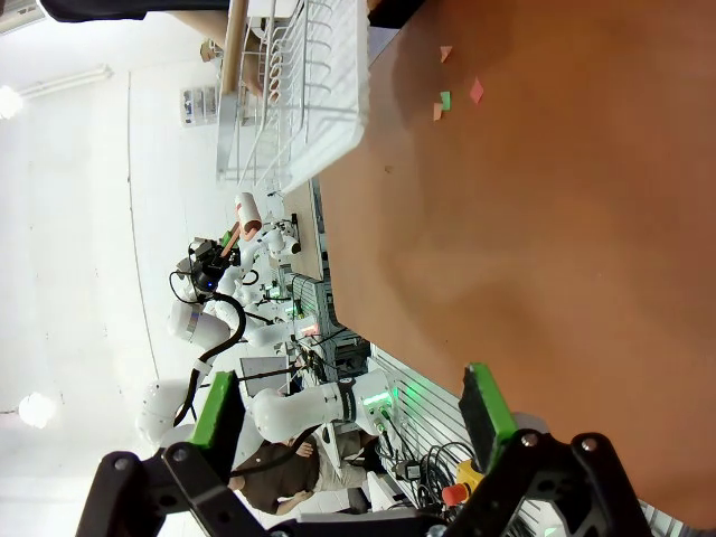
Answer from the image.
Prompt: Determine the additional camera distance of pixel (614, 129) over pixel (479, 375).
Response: 14.6 cm.

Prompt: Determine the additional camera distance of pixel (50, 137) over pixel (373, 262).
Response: 223.5 cm.

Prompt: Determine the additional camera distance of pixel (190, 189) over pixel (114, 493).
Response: 368.9 cm.

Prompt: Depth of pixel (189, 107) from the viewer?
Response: 370.4 cm.

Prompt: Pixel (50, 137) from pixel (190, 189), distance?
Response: 173.3 cm.

